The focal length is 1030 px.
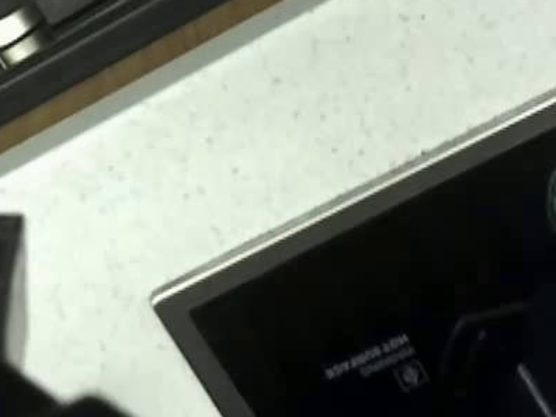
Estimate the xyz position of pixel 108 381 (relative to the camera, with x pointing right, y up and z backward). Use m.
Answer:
(-0.066, -0.067, -0.400)

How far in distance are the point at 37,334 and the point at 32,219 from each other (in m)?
0.047

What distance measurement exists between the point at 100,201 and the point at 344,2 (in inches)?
4.36

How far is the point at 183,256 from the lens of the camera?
1.257ft

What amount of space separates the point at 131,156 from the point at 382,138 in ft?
0.290

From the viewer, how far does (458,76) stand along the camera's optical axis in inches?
14.40

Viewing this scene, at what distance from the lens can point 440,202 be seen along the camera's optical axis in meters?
0.382

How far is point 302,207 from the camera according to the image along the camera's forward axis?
0.380m

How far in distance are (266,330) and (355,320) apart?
3.3 centimetres

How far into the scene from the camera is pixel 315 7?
1.155 ft

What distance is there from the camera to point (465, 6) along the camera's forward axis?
0.355m

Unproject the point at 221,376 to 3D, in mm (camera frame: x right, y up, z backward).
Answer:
(-23, -64, -403)

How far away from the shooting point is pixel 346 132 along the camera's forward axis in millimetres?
369

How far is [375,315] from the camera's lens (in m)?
0.399

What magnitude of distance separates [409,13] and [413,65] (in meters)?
0.018

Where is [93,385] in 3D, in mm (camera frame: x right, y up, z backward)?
(-72, -69, -401)

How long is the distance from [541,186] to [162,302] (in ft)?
0.463

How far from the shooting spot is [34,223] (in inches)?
14.55
